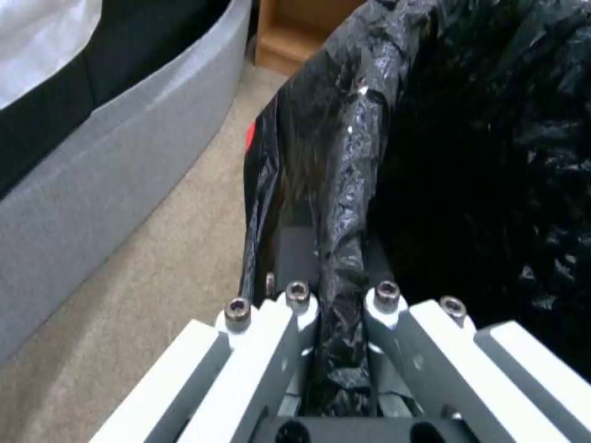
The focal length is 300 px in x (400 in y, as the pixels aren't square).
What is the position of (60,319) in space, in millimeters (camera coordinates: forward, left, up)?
(450, 360, -112)

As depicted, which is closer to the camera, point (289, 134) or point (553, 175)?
point (289, 134)

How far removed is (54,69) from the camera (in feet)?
0.934

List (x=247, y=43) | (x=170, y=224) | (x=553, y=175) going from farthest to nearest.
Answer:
(x=247, y=43) → (x=170, y=224) → (x=553, y=175)

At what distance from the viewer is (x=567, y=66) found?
0.507 ft

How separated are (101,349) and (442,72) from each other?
50.8 cm

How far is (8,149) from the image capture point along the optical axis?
0.323m

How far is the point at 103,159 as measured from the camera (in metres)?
0.444

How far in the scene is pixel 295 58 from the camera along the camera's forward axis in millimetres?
1036

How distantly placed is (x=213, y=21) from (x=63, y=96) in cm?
42.9

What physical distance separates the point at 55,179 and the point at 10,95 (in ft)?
0.467

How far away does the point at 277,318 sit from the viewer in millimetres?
85

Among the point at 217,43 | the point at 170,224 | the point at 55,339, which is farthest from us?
the point at 217,43

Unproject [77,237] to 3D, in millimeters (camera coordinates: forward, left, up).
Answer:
(441, 327, -18)

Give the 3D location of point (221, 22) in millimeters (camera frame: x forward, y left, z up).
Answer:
(747, 189, 371)

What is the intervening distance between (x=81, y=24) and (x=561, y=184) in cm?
40.9

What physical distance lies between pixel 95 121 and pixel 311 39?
88.6cm

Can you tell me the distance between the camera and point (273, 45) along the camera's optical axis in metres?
1.040

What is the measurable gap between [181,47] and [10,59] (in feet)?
1.325

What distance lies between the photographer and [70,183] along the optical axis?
1.320 ft

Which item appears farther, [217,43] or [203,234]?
[217,43]

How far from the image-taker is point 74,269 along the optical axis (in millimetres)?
458

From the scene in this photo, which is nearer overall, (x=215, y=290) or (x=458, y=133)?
(x=458, y=133)
